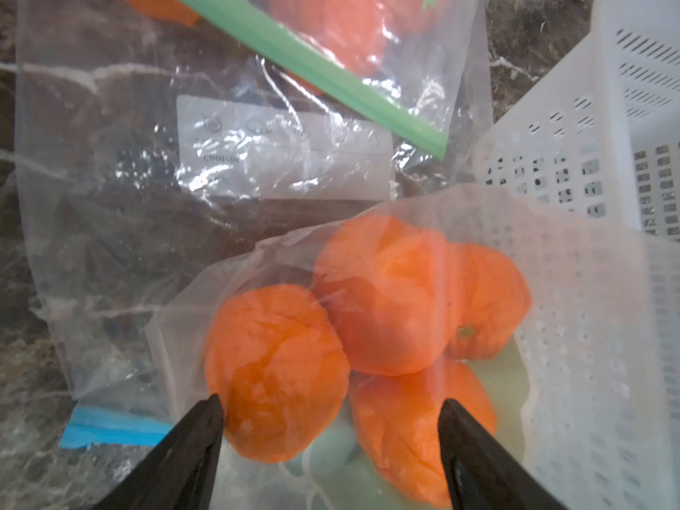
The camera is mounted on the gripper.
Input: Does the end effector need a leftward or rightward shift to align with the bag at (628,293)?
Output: right
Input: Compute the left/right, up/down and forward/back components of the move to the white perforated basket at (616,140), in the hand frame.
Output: 5.1 inches to the right, 2.9 inches up, 2.8 inches forward
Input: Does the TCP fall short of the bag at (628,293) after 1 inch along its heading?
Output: yes
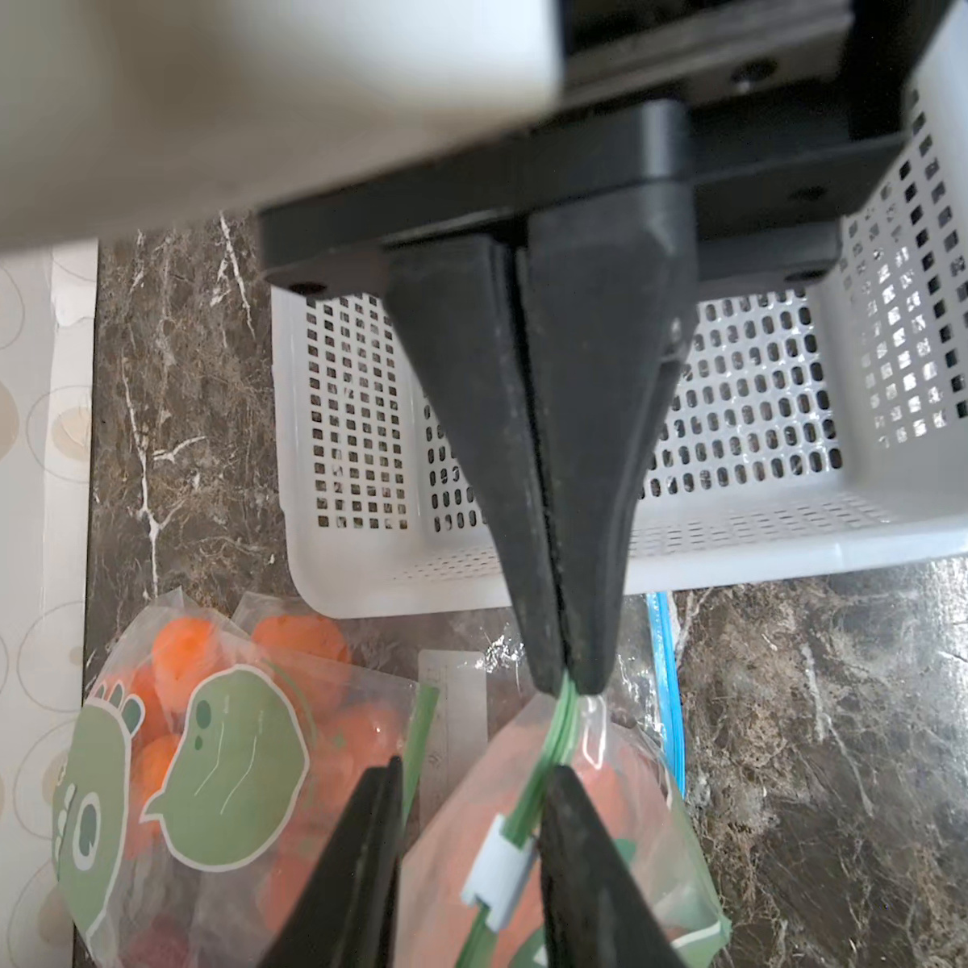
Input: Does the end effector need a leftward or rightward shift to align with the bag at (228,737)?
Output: left
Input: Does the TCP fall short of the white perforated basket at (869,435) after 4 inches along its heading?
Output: yes
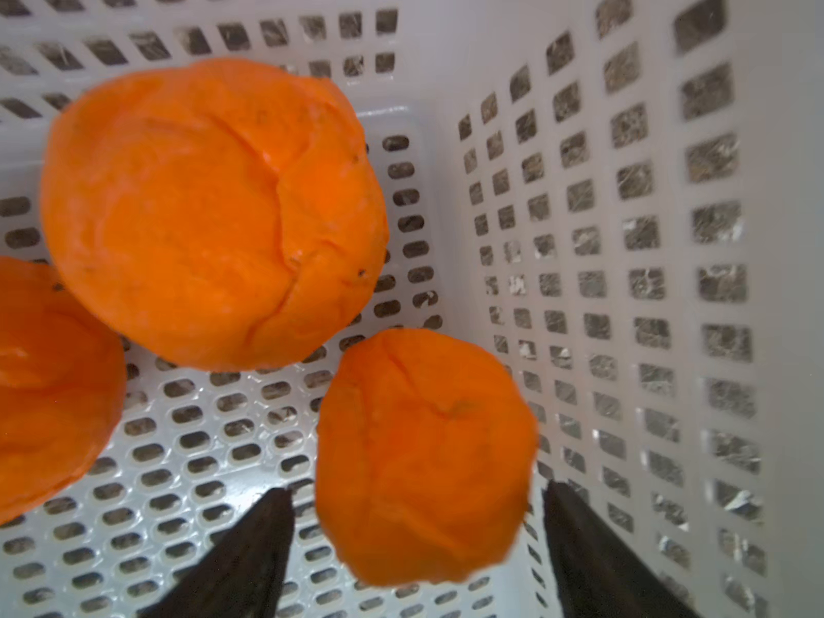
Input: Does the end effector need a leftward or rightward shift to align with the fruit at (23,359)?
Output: left
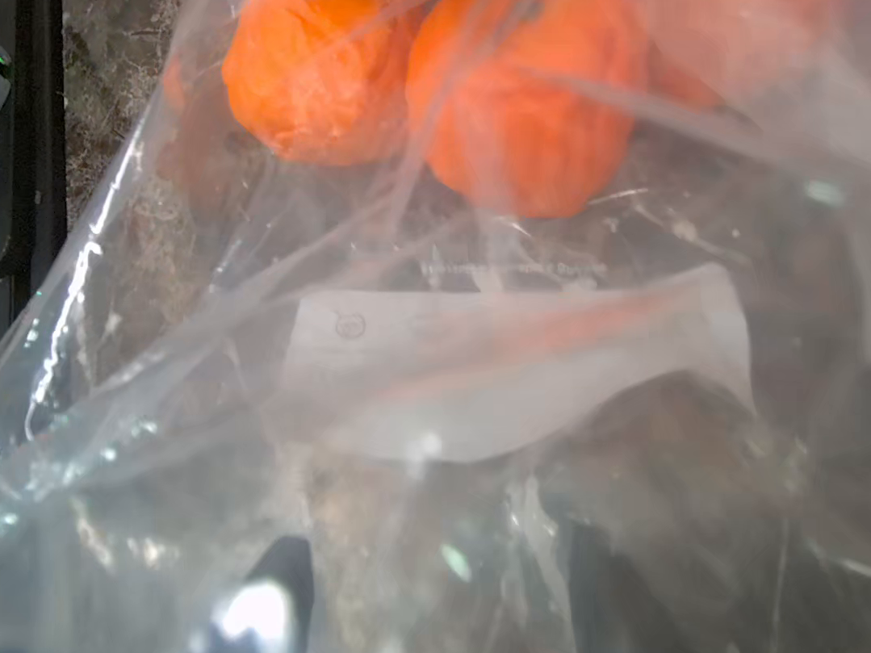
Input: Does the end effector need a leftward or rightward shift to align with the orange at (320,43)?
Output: left
